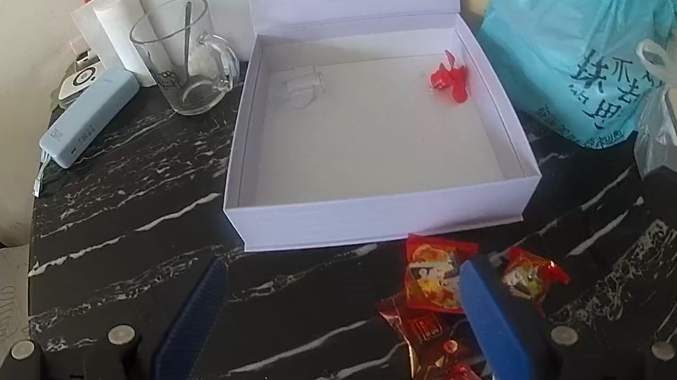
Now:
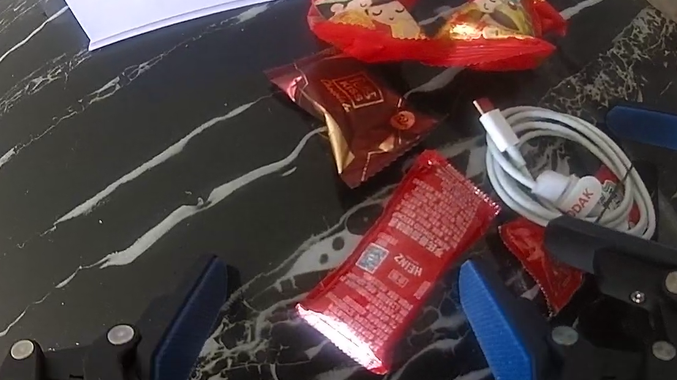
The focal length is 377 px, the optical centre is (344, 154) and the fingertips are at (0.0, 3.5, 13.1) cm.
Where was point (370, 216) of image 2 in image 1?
out of view
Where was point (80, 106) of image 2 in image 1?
[243, 296]
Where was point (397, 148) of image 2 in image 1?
[445, 365]
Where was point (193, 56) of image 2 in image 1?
[326, 279]
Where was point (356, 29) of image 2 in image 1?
[432, 298]
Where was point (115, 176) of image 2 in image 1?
[275, 351]
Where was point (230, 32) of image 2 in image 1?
[351, 265]
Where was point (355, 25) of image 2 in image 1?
[432, 292]
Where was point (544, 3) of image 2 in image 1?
[555, 267]
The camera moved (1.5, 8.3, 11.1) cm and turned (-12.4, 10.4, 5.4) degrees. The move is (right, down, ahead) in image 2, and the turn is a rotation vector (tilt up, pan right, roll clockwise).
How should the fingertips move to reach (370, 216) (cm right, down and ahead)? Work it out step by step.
In image 1: out of view, so can't triangulate
Estimated depth ≈ 13.1 cm
Right of the camera = (x - centre x) * depth / focal length = (370 - 344) * 13.1 / 377 = 0.9 cm
Down from the camera = (y - centre y) * depth / focal length = (216 - 154) * 13.1 / 377 = 2.2 cm
From the fingertips = (right, down, depth) - fingertips = (0.9, 2.2, 13.1) - (0.0, 3.5, 13.1) = (0.9, -1.3, 0.0) cm
Between the fingers? maybe
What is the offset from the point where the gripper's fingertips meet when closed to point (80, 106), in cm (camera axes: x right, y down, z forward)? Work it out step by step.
In image 1: (243, 296)
Lens distortion: too large to triangulate
Estimated depth ≈ 15.3 cm
Right of the camera ≈ -13.1 cm
Down from the camera ≈ -2.4 cm
From the fingertips = (right, down, depth) - fingertips = (-13.1, -2.4, 15.3) - (0.0, 3.5, 13.1) = (-13.1, -5.9, 2.2) cm
Between the fingers? no
